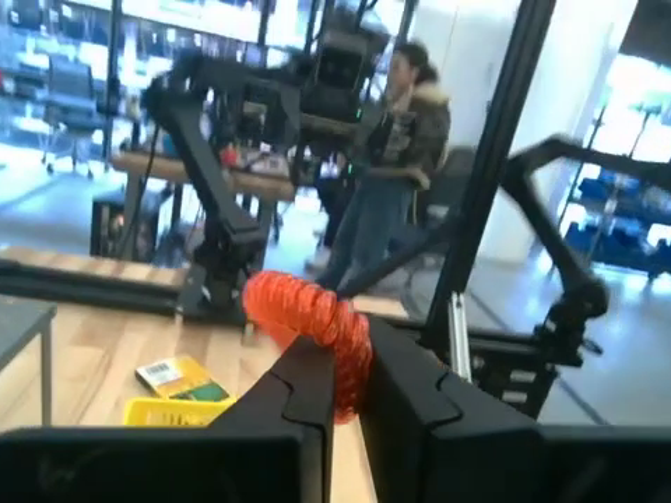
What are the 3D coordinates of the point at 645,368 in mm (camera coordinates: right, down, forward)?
(2022, 766, 3067)

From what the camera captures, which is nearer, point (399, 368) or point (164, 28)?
point (399, 368)

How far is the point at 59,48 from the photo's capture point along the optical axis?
3.718 meters

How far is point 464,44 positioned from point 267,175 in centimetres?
257.8

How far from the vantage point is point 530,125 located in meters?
3.913

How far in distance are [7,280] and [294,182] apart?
1.508 metres

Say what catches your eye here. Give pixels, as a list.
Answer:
- red rubber band (306,315)

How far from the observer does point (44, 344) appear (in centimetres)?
34.6

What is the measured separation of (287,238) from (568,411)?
2.324 meters

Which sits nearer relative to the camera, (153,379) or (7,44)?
(153,379)

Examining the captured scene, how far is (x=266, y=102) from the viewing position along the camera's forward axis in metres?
0.447

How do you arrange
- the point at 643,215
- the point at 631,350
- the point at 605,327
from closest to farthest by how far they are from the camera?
1. the point at 631,350
2. the point at 605,327
3. the point at 643,215

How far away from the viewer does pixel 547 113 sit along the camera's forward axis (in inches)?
153.73

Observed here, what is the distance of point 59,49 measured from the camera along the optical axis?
3721mm

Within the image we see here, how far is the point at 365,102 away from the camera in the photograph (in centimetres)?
47.1

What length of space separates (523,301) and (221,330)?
331.3 cm

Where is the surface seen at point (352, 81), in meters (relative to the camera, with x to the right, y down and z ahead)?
(0.017, -0.172, 0.461)

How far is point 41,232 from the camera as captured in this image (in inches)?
114.75
